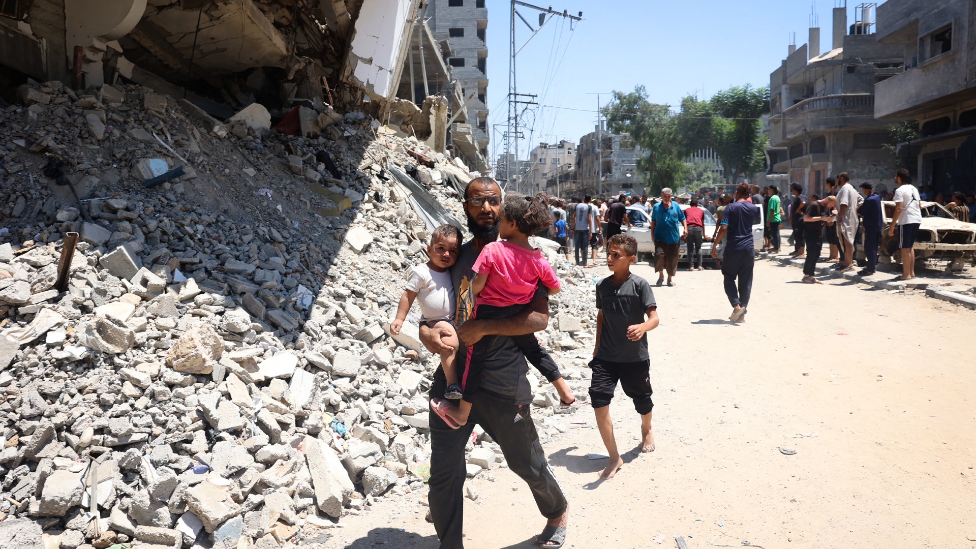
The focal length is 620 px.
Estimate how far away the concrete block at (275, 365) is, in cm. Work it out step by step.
Edge pixels: (259, 371), (298, 360)
True size ≈ 28.0 cm
Apparent size = √((298 − 259)² + (371 − 360)²) = 41 px
Distance from the camera = focal length × true size / apparent size = 620 × 28.0 / 41 = 423.4 cm
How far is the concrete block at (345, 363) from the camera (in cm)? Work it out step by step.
Edge pixels: (332, 363), (361, 363)
True size ≈ 21.7 cm
Apparent size = 361 − 332 = 29 px
Distance from the camera = focal length × true size / apparent size = 620 × 21.7 / 29 = 463.9 cm
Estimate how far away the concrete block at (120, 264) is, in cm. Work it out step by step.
Edge pixels: (106, 253), (131, 278)
True size ≈ 26.4 cm
Apparent size = √((131 − 106)² + (278 − 253)²) = 35 px
Distance from the camera = focal length × true size / apparent size = 620 × 26.4 / 35 = 467.7 cm
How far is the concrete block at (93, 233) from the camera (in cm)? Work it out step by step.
Edge pixels: (80, 228), (109, 239)
True size ≈ 23.4 cm
Apparent size = √((109 − 80)² + (239 − 228)²) = 31 px
Distance from the camera = focal length × true size / apparent size = 620 × 23.4 / 31 = 468.0 cm
